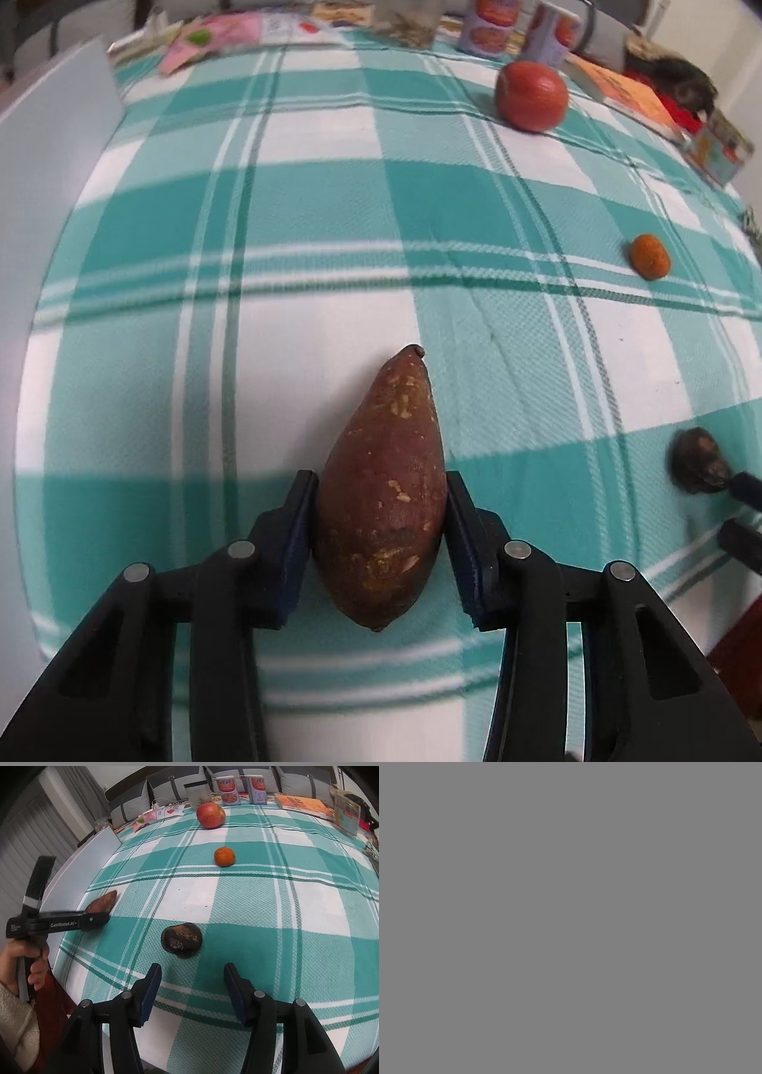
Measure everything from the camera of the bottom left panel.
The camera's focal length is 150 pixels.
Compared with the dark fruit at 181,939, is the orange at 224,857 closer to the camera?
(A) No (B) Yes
A
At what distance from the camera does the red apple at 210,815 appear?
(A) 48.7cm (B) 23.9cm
B
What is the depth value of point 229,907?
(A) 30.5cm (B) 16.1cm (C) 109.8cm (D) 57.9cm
B
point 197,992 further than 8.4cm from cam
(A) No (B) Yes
B
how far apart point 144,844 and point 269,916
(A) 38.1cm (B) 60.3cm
A
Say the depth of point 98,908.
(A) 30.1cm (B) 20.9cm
B
